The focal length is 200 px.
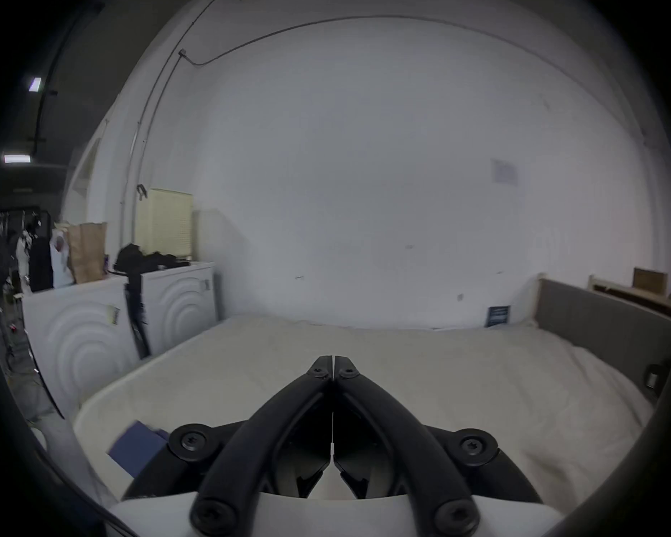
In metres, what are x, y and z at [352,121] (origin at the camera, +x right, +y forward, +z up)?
(0.105, 1.066, 0.922)

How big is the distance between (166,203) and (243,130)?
77.6 cm

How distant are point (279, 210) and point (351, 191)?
0.464m

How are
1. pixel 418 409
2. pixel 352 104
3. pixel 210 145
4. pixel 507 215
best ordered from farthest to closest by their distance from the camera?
pixel 210 145
pixel 352 104
pixel 507 215
pixel 418 409

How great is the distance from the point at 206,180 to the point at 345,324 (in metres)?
1.510

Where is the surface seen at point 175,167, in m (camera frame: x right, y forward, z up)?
(-1.514, 1.386, 0.954)

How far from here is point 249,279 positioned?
1.317 m

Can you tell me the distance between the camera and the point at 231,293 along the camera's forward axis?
1.359 metres

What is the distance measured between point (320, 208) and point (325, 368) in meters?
1.157

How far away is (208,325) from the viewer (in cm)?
116.2

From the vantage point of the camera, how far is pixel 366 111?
103.9 cm

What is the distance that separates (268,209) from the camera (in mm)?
1238

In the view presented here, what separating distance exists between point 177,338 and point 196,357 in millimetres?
402

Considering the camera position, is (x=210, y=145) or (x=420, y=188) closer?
(x=420, y=188)

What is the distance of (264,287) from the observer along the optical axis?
1.297m

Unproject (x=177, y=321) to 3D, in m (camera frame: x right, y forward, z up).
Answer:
(-0.885, 0.899, -0.299)

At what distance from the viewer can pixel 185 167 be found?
4.461ft

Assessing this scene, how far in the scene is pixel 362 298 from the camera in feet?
3.859

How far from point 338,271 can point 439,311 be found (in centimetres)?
64.9

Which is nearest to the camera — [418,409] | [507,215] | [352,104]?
[418,409]

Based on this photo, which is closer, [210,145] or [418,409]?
[418,409]

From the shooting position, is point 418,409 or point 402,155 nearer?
point 418,409

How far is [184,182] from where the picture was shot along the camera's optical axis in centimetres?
137.5
